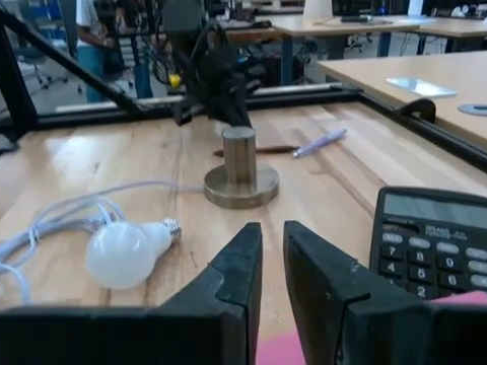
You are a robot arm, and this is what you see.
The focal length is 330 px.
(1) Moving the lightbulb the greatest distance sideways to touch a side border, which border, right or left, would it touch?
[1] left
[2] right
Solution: [2]
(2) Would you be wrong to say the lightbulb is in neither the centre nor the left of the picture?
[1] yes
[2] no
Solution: [1]
